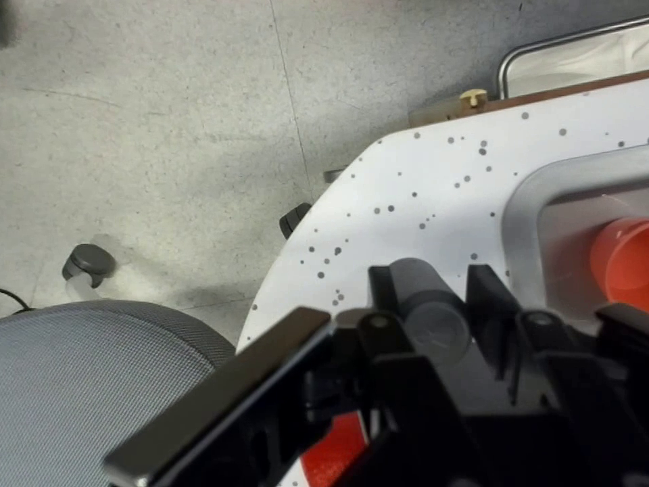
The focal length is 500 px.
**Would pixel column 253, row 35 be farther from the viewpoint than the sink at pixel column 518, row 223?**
Yep

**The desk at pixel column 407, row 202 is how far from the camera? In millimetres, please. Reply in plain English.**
From where the picture was taken, the desk at pixel column 407, row 202 is about 232 mm away.

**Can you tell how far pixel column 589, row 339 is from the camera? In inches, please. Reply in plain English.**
Along the camera's viewing axis, pixel column 589, row 339 is 4.9 in out.

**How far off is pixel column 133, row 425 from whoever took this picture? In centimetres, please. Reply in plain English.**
In this image, the depth of pixel column 133, row 425 is roughly 40.9 cm.

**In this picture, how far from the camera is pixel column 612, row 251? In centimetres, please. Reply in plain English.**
The camera sees pixel column 612, row 251 at a depth of 24.2 cm.

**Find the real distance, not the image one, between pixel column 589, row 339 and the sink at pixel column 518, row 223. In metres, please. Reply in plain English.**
Measured point to point, pixel column 589, row 339 and the sink at pixel column 518, row 223 are 0.106 m apart.

